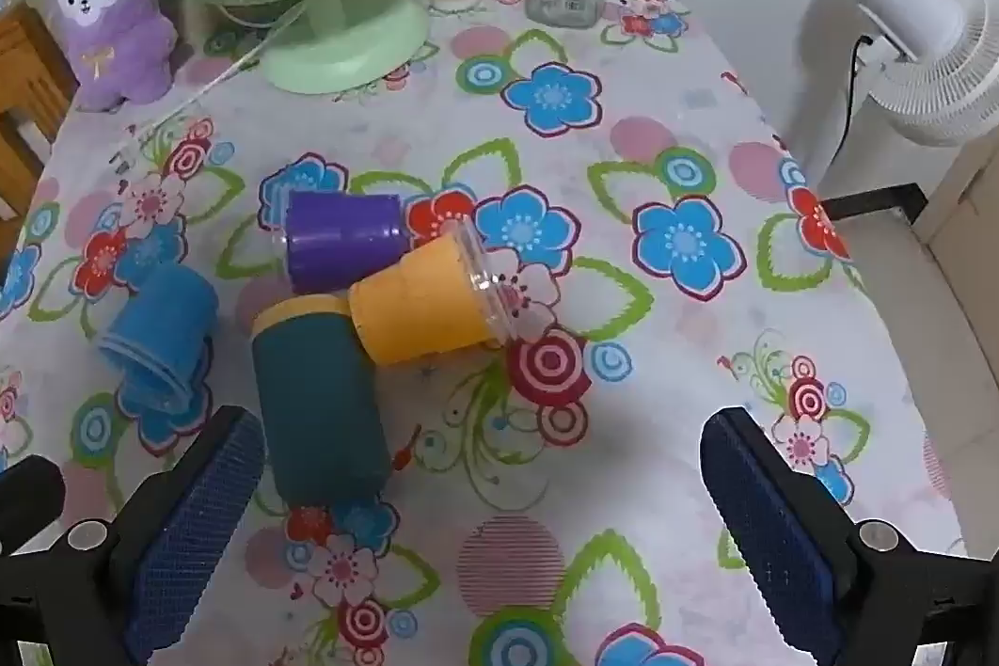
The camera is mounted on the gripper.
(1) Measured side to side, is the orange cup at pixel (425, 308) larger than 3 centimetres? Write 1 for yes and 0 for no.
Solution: 1
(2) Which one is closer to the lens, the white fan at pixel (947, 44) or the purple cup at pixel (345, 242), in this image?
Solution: purple cup
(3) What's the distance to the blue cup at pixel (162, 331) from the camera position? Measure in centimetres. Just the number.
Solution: 31.5
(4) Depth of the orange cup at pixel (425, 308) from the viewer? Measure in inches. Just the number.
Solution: 12.2
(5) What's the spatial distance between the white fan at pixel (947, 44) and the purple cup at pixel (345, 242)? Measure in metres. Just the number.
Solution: 0.734
